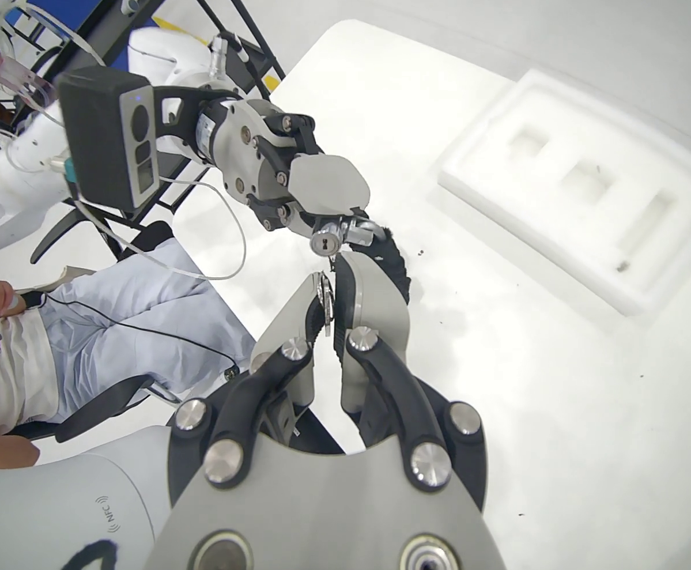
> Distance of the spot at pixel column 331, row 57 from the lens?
About 52.5 cm from the camera.
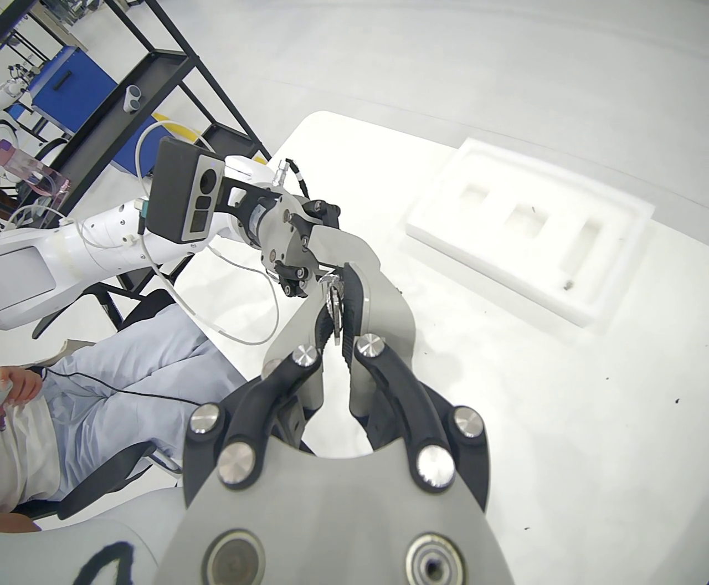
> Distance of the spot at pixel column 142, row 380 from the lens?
About 62.2 cm from the camera.
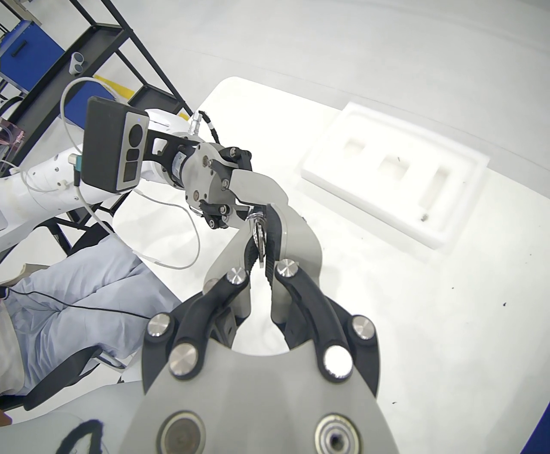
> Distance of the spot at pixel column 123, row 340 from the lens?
About 55.6 cm from the camera.
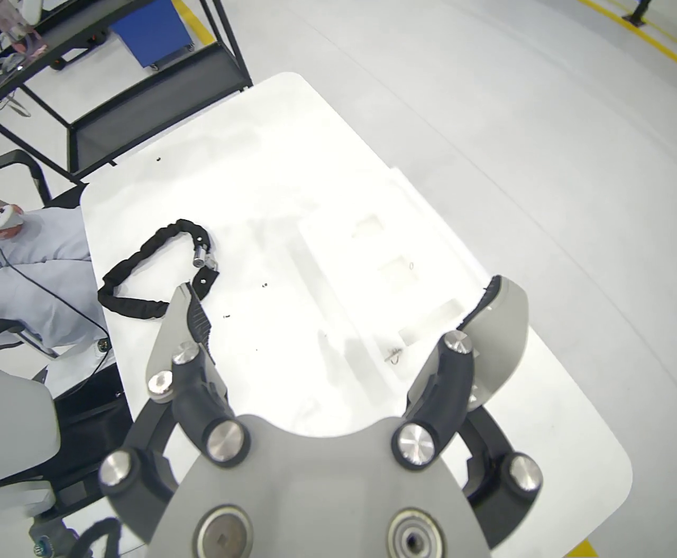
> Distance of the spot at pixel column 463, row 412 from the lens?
About 6.8 cm from the camera.
